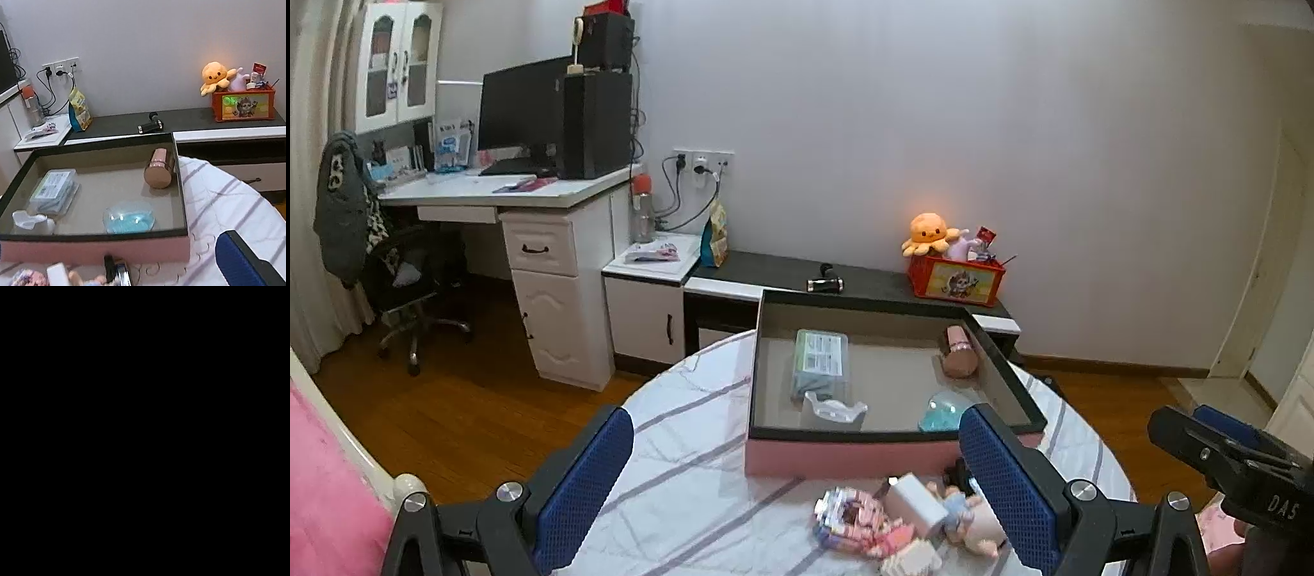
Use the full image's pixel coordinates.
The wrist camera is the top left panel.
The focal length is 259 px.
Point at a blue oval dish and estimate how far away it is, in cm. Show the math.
Position in the image: (129, 216)
Edges: (103, 220), (154, 216)
Apparent span = √((154 - 103)² + (220 - 216)²) = 51 px
Real span ≈ 7.3 cm
Depth = focal length × real span / apparent span = 259 × 7.3 / 51 = 37.1 cm
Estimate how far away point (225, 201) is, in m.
0.35
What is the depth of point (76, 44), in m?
1.38
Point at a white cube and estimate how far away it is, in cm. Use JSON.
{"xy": [58, 279], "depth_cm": 26.5}
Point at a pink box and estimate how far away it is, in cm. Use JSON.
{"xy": [95, 250], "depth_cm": 29.6}
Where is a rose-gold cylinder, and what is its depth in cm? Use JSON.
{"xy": [159, 168], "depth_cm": 39.3}
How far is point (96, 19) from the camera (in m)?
1.27
